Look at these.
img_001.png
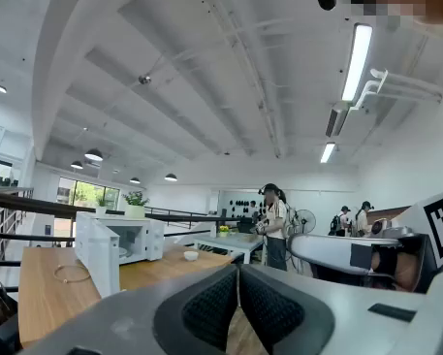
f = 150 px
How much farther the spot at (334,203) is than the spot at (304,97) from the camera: 1.56 m.
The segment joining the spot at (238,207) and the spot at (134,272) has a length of 5.57 m.
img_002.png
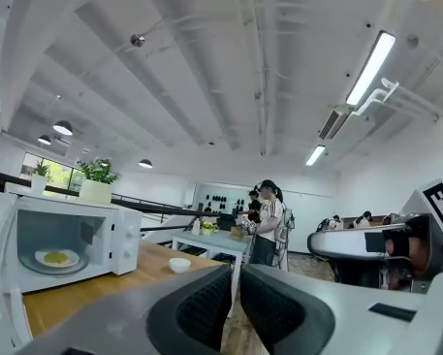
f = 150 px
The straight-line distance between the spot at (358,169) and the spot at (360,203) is 1.05 m.
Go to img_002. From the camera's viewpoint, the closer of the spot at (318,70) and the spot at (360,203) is the spot at (318,70).
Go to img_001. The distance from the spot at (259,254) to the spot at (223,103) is 3.56 m.
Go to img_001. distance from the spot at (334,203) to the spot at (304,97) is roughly 3.60 m
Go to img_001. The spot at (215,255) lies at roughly 1.04 m from the camera.
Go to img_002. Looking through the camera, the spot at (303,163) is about 4.77 m away.
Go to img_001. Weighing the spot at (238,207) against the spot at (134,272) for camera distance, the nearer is the spot at (134,272).
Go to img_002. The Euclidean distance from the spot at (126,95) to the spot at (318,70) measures 4.21 m.
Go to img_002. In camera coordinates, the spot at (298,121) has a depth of 3.14 m.
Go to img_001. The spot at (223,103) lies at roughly 3.31 m from the camera.
